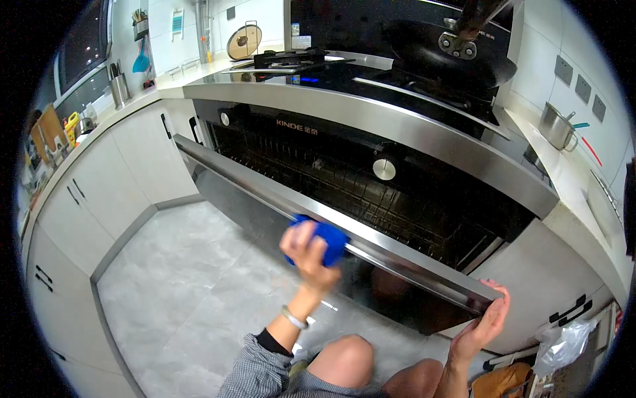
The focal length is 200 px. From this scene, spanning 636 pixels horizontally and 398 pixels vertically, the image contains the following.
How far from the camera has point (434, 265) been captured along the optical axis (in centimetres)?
24.0

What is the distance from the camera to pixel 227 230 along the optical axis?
1008mm

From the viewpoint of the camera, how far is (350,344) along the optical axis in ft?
1.342

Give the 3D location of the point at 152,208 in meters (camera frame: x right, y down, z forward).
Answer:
(-1.247, -0.011, 1.038)

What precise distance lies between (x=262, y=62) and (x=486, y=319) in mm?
751

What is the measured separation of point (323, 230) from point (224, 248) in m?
0.850

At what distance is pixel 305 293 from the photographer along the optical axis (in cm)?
34.6

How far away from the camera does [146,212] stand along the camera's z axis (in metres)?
1.033

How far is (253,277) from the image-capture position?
35.09 inches

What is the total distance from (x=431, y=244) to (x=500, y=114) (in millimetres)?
484

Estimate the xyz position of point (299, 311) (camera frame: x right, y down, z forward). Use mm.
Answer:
(-56, 188, 341)

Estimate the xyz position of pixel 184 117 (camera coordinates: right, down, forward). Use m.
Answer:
(-0.657, -0.417, 0.680)

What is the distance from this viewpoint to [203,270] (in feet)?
2.684

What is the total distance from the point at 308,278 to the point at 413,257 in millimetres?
164

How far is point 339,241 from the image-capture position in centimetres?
30.1

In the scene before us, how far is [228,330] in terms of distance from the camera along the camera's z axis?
2.337ft
